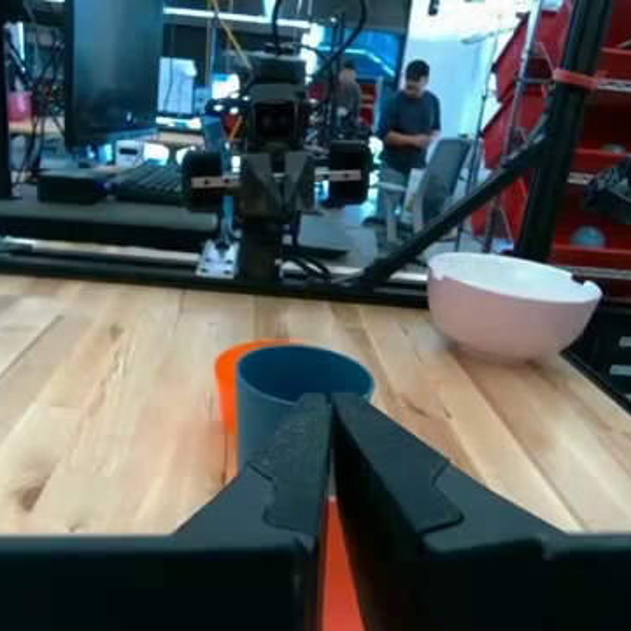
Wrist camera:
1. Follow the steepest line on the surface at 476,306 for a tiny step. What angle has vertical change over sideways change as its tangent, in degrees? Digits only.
79
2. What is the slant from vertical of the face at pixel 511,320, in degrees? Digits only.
12
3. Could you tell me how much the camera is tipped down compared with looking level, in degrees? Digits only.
21
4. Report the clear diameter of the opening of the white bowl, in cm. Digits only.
16
